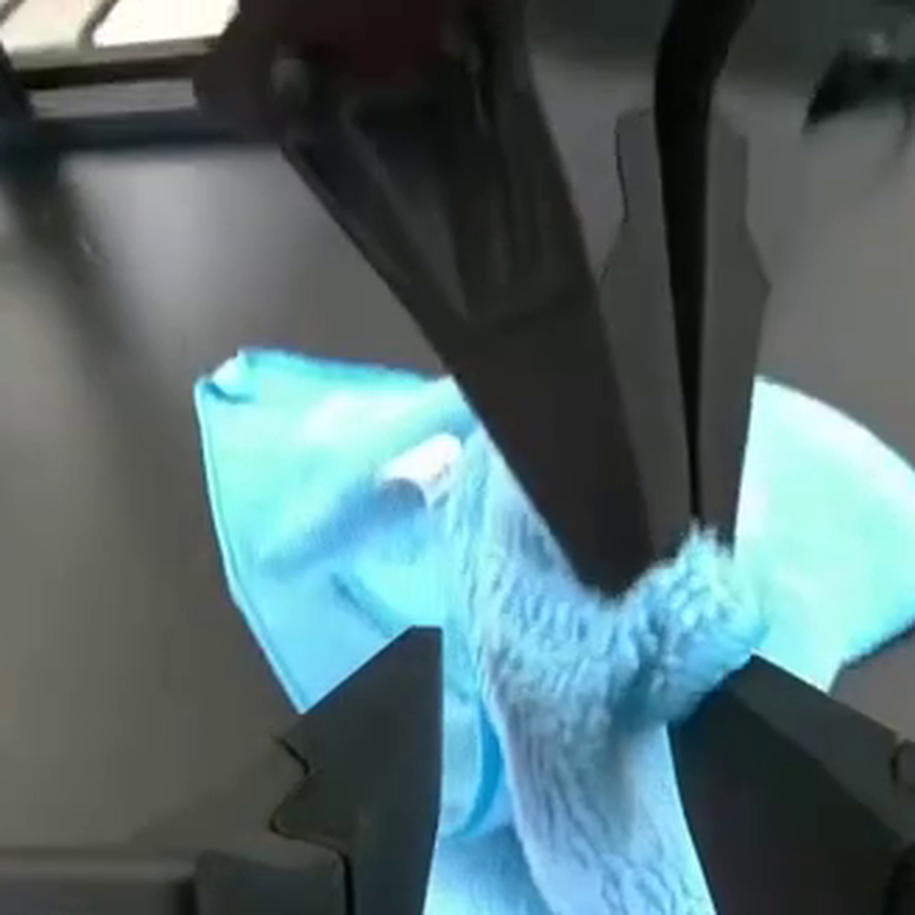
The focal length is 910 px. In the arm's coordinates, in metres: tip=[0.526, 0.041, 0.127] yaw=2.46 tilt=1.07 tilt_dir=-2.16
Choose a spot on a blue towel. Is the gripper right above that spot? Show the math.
Blue towel: pixel (383, 534)
Where the gripper would land: (550, 661)
Error right in the picture ~ -0.052 m
Error up in the picture ~ 0.111 m
Picture right, in the arm's axes = (cos(yaw), sin(yaw)) = (cos(2.46), sin(2.46)) = (-0.777, 0.630)
Picture up, in the arm's axes = (-sin(yaw), cos(yaw)) = (-0.630, -0.777)
Move = error right * picture right + error up * picture up = -0.052 * (-0.777, 0.630) + 0.111 * (-0.630, -0.777) = (-0.030, -0.119) m
Target = tip + move = (0.526, 0.041) + (-0.030, -0.119) = (0.496, -0.078) m
Length of the move = sqrt((-0.030)**2 + (-0.119)**2) = 0.123 m
Lined up (within 0.02 m)? 0.123 >= 0.02, so no
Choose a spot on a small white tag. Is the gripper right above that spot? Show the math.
Small white tag: pixel (425, 461)
Where the gripper would land: (550, 661)
Error right in the picture ~ -0.039 m
Error up in the picture ~ 0.127 m
Picture right, in the arm's axes = (cos(yaw), sin(yaw)) = (cos(2.46), sin(2.46)) = (-0.777, 0.630)
Picture up, in the arm's axes = (-sin(yaw), cos(yaw)) = (-0.630, -0.777)
Move = error right * picture right + error up * picture up = -0.039 * (-0.777, 0.630) + 0.127 * (-0.630, -0.777) = (-0.050, -0.123) m
Target = tip + move = (0.526, 0.041) + (-0.050, -0.123) = (0.476, -0.082) m
Length of the move = sqrt((-0.050)**2 + (-0.123)**2) = 0.133 m
Lined up (within 0.02 m)? 0.133 >= 0.02, so no
